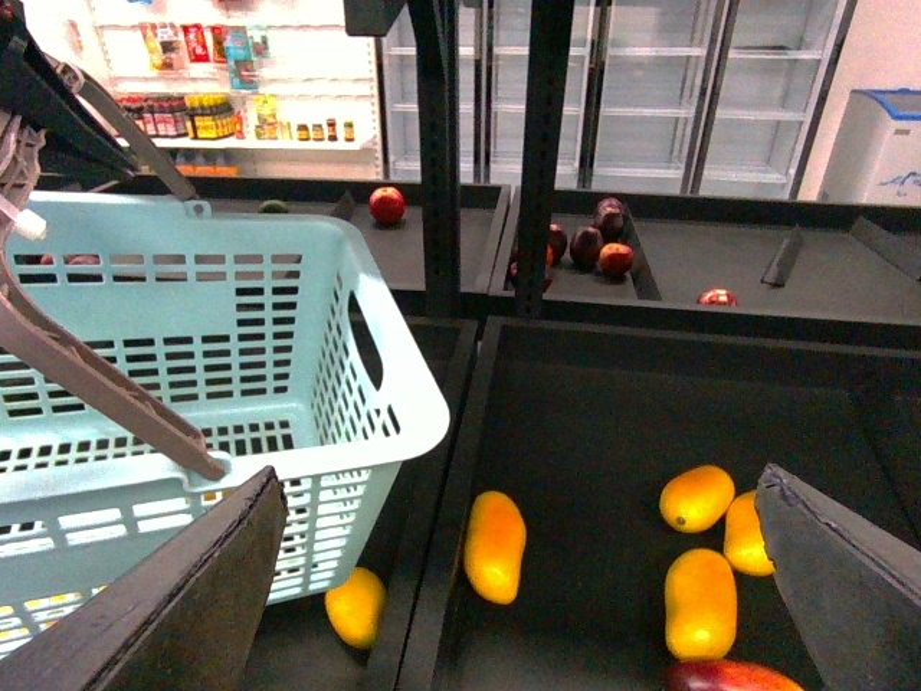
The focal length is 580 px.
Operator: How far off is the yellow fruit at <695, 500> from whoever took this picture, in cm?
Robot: 61.3 cm or so.
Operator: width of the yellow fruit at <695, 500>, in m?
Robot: Approximately 0.060 m.
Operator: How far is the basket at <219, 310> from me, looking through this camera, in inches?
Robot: I'd estimate 18.6 in.
